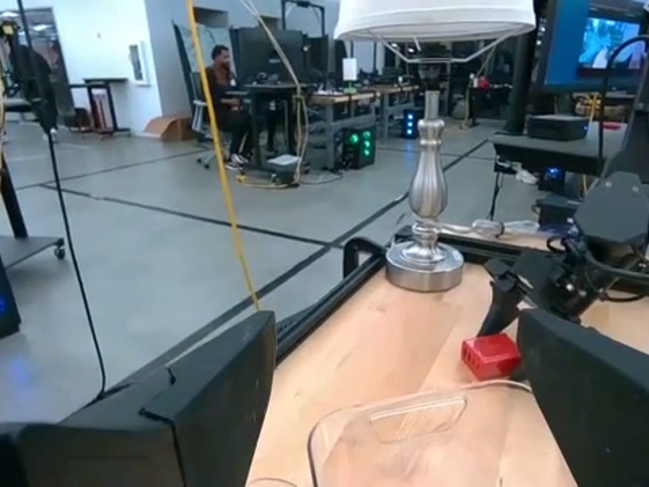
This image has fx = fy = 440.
**Is the red block at 491,353 found on the right side of the jaws from the camera's view?
[A] No [B] Yes**
B

**How much more forward travel do the fingers need to be level with the red block at 491,353?
[A] 320 millimetres [B] 217 millimetres**
A

**how much up/down does the arm need to go, in the gripper's own frame, to face the red block at 491,353 straight on
[A] 220 millimetres up [B] 220 millimetres down**
B

